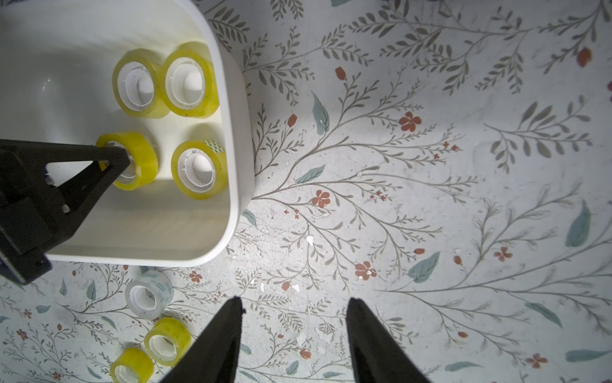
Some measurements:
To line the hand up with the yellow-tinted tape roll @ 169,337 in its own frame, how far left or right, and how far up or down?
14.8 cm to the left / 16.4 cm down

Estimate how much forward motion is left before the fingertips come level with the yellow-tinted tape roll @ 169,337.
about 8.5 cm

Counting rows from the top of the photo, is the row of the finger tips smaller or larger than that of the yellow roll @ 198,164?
larger

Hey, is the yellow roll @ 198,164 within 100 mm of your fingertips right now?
nope

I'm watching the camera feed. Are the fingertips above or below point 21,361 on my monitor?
above

